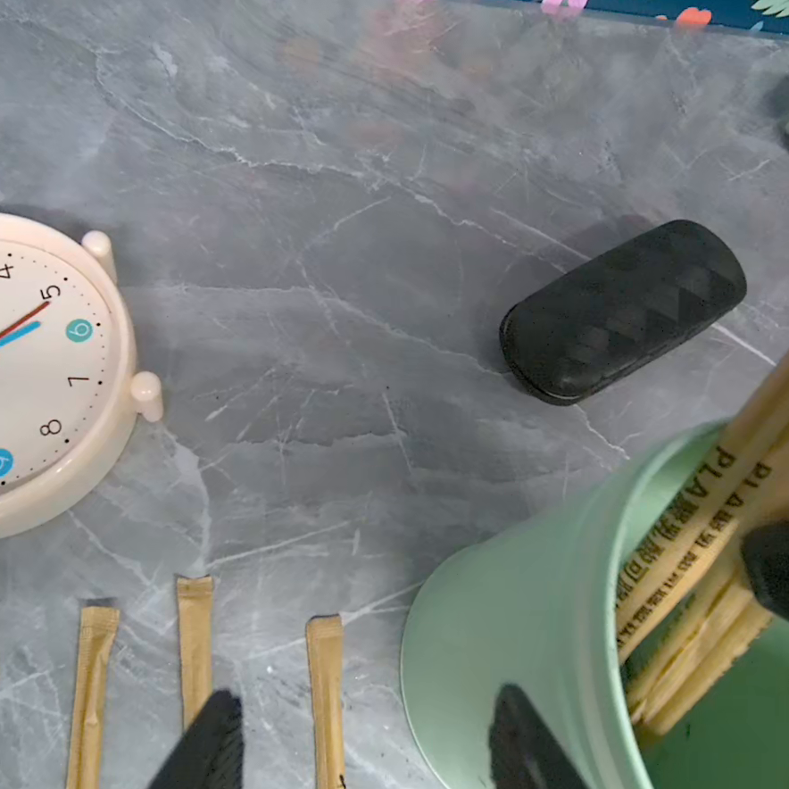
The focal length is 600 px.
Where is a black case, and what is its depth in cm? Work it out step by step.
Pixel: (645, 294)
Edges: (592, 259), (650, 360)
Span in pixels = sqrt((650 - 592)**2 + (360 - 259)**2) = 116 px
True span ~ 5.8 cm
Depth = focal length * true span / span in pixels = 600 * 5.8 / 116 = 30.0 cm
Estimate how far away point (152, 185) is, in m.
0.32
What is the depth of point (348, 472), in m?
0.28
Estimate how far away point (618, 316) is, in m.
0.31
